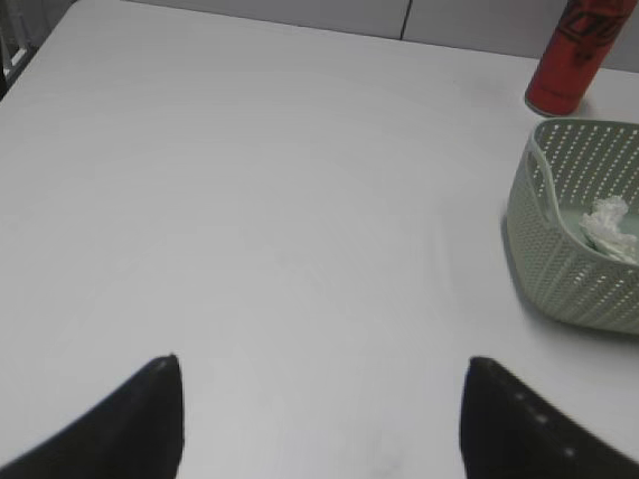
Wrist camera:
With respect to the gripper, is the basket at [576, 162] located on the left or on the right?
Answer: right
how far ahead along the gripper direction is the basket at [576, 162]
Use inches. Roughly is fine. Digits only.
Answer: 14
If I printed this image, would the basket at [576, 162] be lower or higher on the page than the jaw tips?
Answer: higher
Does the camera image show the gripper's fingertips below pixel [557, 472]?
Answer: no
